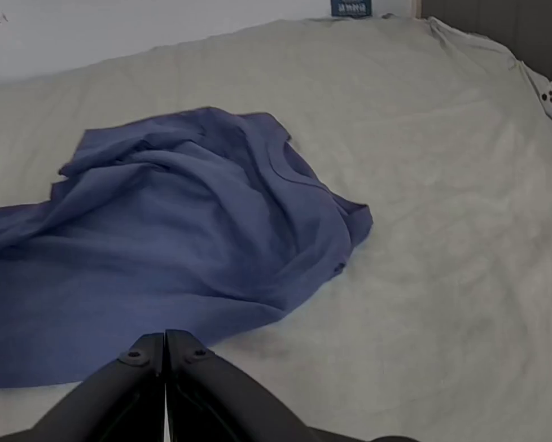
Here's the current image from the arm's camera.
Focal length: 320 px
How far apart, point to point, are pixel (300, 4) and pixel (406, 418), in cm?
roughly 119.1 cm
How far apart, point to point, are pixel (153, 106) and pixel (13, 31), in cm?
roughly 82.9 cm
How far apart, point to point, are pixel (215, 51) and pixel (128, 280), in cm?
roughly 71.2 cm
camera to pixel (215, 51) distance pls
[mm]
Estimated at 765 mm.
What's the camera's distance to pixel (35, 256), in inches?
10.6 in from the camera.
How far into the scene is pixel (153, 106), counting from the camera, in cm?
That's 52.7 cm.
